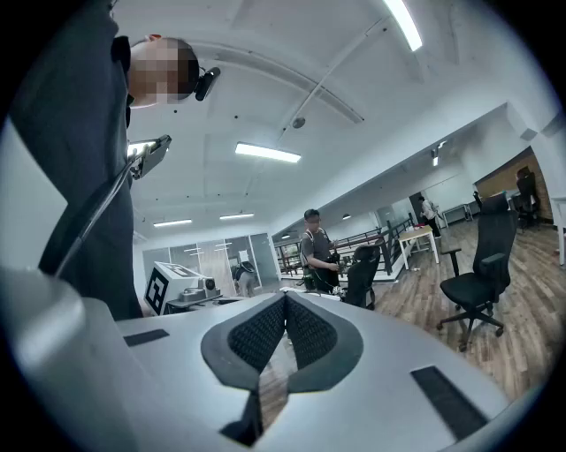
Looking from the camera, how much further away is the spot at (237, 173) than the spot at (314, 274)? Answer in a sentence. It's 1.78 m deeper.
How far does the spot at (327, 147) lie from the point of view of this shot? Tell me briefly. Looks like 3.12 m.
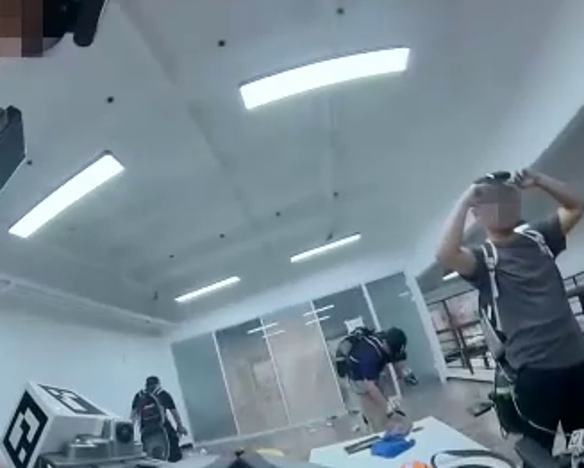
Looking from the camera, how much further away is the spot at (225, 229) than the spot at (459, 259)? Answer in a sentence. It's 3.30 m deeper.
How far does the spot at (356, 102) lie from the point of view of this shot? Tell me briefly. Looks like 3.06 m.
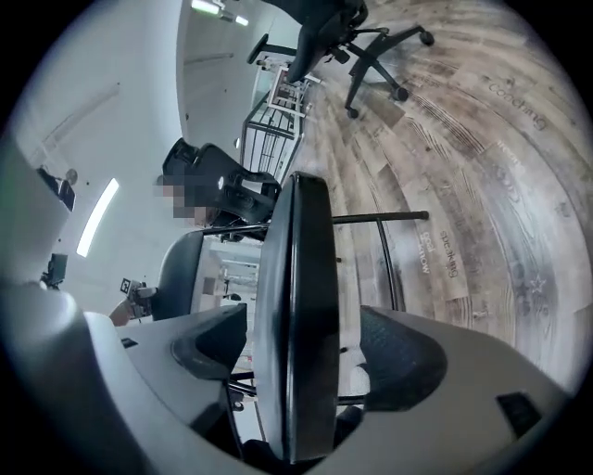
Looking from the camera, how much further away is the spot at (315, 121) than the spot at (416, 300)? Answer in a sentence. It's 1.17 m deeper.
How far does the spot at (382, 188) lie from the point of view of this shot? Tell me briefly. Looks like 0.51 m.
